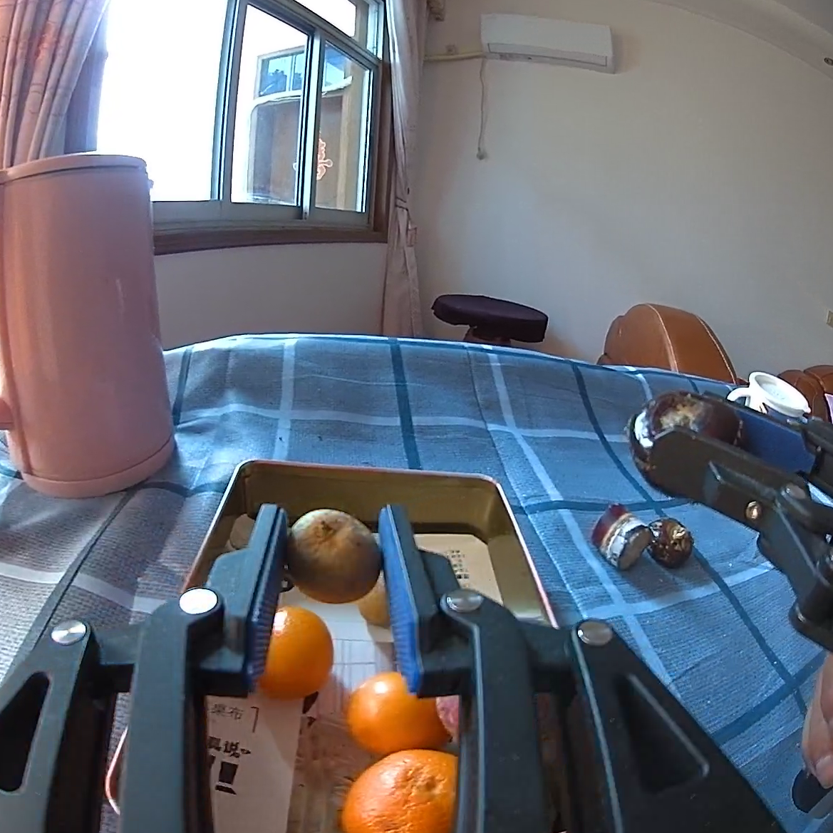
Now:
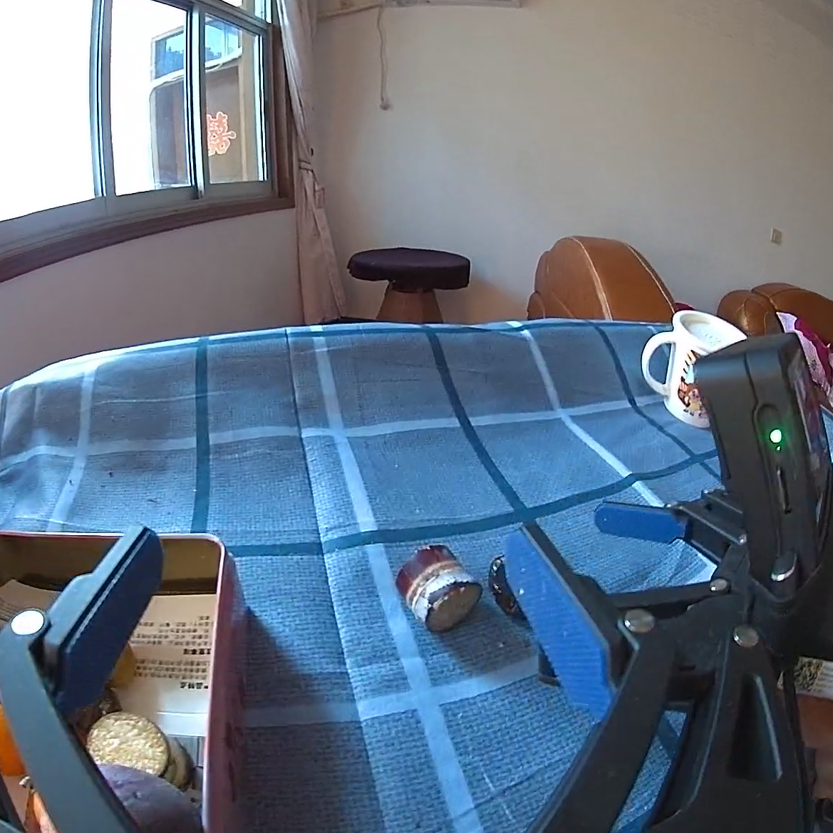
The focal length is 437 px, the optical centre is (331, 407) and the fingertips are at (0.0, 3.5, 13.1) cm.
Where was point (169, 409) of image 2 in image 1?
[371, 391]
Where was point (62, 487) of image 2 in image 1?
[273, 442]
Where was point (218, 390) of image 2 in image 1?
[414, 382]
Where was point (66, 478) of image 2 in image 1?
[274, 435]
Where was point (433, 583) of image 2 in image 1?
[627, 525]
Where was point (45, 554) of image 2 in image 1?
[296, 488]
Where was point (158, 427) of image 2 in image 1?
[362, 405]
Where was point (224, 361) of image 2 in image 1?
[416, 360]
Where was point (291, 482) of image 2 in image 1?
[487, 462]
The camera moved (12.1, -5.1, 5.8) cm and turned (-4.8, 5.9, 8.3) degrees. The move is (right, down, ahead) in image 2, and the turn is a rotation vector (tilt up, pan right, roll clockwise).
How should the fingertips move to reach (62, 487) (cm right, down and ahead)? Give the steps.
Same point in image 1: (273, 442)
Lens distortion: too large to triangulate
Depth by eye ≈ 27.5 cm
Right of the camera ≈ -19.9 cm
Down from the camera ≈ 5.9 cm
From the fingertips = (right, down, depth) - fingertips = (-19.9, 5.9, 27.5) - (0.0, 3.5, 13.1) = (-19.9, 2.4, 14.4) cm
If I closed now, would that point be between the fingertips? no
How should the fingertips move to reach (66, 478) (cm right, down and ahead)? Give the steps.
Same point in image 1: (274, 435)
Lens distortion: too large to triangulate
Depth by eye ≈ 28.4 cm
Right of the camera ≈ -20.1 cm
Down from the camera ≈ 5.4 cm
From the fingertips = (right, down, depth) - fingertips = (-20.1, 5.4, 28.4) - (0.0, 3.5, 13.1) = (-20.1, 1.9, 15.3) cm
If I closed now, would that point be between the fingertips? no
